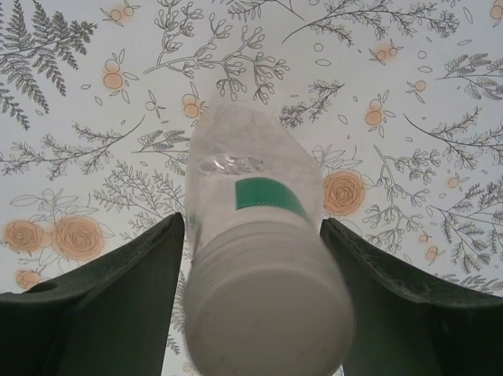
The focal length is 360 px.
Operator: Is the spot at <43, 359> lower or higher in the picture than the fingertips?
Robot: lower
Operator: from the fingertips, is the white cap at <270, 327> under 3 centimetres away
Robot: no
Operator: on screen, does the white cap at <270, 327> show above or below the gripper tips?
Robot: below
